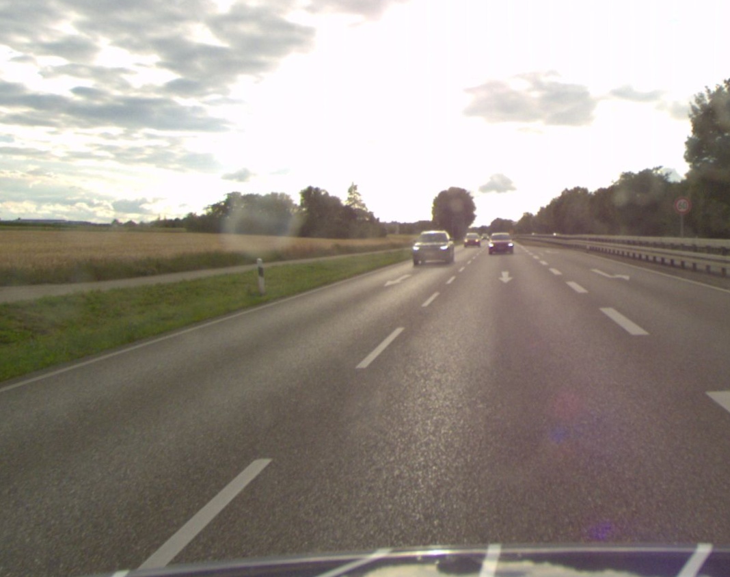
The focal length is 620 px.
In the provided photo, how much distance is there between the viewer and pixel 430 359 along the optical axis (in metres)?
8.35

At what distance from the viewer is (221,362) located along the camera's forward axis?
918cm

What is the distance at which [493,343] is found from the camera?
8996mm

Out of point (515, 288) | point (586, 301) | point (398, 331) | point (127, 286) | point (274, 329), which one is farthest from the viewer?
point (127, 286)

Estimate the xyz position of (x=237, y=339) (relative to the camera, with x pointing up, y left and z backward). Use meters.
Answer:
(-0.81, 1.95, -11.15)

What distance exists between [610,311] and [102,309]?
12.1m

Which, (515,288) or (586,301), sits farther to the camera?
(515,288)

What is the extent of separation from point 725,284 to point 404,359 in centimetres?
1066

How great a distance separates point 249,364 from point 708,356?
19.6 feet

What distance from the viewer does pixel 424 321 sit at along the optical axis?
11.8 meters

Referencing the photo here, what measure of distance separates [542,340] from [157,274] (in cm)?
2133

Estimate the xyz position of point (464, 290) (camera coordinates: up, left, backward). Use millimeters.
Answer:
(-61, -2923, -17269)

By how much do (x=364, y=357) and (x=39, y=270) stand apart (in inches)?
709

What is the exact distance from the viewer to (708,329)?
9001mm

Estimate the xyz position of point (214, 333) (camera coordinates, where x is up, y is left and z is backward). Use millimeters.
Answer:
(-746, 2467, -11946)

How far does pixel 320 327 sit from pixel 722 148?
37.2 meters

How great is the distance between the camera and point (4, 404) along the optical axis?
772 cm

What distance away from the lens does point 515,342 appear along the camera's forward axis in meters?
8.95

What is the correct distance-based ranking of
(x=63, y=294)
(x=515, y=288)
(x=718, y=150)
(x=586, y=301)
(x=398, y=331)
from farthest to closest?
(x=718, y=150) → (x=63, y=294) → (x=515, y=288) → (x=586, y=301) → (x=398, y=331)

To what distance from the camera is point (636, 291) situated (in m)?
14.9

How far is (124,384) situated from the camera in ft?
27.1

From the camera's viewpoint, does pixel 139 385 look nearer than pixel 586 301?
Yes
